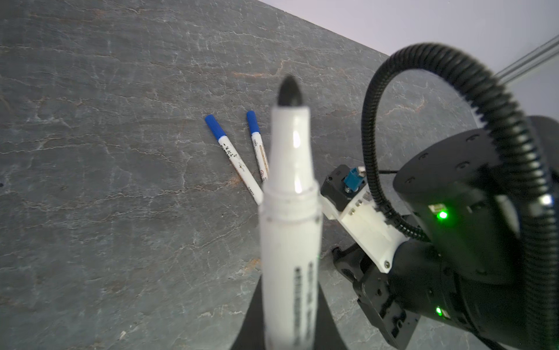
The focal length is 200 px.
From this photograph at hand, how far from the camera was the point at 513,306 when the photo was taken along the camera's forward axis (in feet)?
0.34

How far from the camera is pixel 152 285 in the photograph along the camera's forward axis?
0.645 feet

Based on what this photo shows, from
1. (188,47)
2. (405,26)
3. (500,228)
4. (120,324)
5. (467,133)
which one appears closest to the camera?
(500,228)

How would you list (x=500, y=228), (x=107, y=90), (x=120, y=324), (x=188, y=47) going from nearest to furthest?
(x=500, y=228) → (x=120, y=324) → (x=107, y=90) → (x=188, y=47)

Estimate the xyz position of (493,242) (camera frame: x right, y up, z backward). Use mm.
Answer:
(100, -31, -94)

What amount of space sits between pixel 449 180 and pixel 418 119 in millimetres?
456

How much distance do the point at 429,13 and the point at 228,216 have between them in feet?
1.89

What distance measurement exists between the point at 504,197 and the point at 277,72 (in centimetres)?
33.5

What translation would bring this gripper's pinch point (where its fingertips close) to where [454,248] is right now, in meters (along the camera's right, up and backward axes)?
(0.094, 0.012, -0.013)

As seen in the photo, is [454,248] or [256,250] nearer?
[454,248]

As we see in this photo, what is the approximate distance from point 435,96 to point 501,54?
204mm

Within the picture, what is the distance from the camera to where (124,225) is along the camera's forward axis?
204mm

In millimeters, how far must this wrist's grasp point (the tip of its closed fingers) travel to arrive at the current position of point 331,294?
202

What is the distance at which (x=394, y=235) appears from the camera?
0.19 metres

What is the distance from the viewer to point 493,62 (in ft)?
1.80

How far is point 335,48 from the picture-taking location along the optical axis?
0.44m

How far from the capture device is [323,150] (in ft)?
1.09

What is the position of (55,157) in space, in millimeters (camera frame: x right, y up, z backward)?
(-234, 13, -201)

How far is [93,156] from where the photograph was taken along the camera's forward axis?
214 millimetres

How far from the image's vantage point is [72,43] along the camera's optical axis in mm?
243

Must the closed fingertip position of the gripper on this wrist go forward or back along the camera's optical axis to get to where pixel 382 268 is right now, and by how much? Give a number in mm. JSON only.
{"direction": "forward", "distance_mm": 81}

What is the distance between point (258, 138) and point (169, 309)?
0.675 ft

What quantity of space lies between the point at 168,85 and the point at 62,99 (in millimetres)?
109

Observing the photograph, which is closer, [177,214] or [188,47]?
[177,214]

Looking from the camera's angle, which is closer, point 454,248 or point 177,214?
point 454,248

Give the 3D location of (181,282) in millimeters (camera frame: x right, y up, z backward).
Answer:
(-106, -108, -206)

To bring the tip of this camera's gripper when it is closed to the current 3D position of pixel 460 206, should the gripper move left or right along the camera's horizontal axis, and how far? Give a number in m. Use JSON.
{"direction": "right", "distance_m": 0.086}
